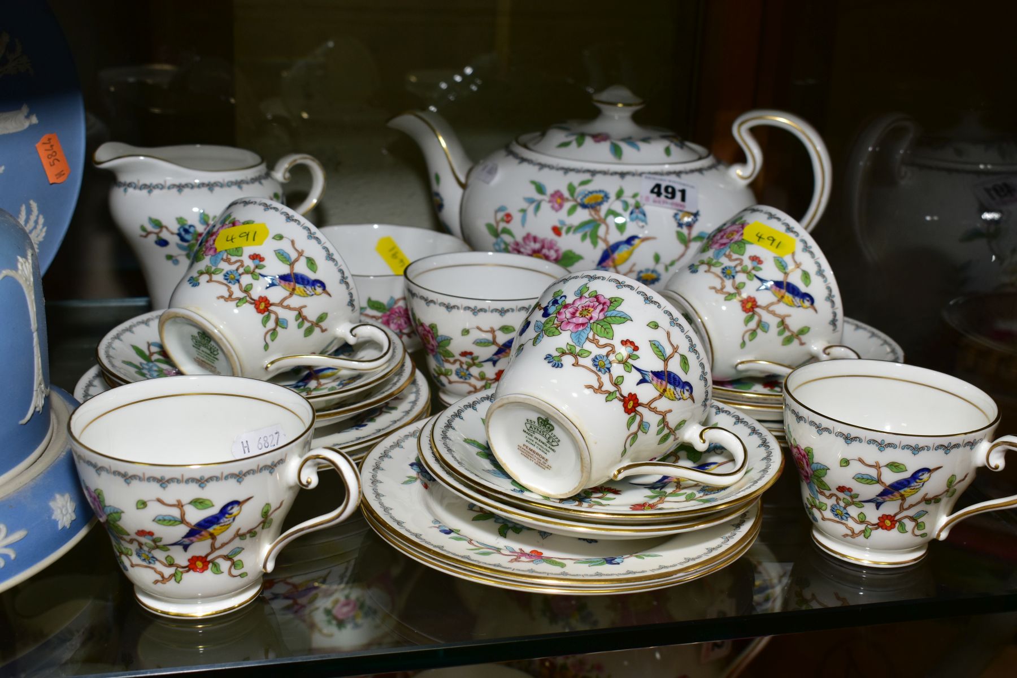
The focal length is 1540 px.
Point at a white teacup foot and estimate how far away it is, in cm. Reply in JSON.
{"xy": [198, 605], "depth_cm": 59.3}
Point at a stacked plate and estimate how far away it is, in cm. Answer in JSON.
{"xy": [559, 534], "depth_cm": 62.1}
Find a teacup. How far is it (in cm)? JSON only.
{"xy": [201, 484], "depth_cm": 55.4}
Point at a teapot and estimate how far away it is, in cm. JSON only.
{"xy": [602, 186], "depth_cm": 78.7}
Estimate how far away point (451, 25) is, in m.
0.893
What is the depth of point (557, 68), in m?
0.920
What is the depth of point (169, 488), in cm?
55.3
